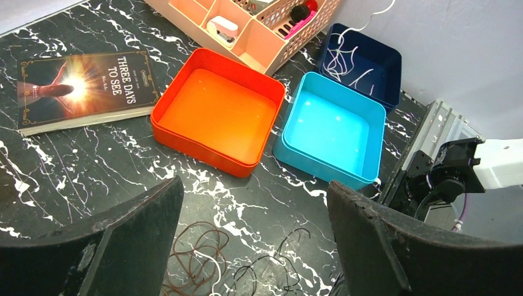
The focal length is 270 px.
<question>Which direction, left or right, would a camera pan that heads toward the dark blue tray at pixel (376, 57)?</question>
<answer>Right.</answer>
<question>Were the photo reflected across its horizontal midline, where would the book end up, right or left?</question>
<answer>Left.</answer>
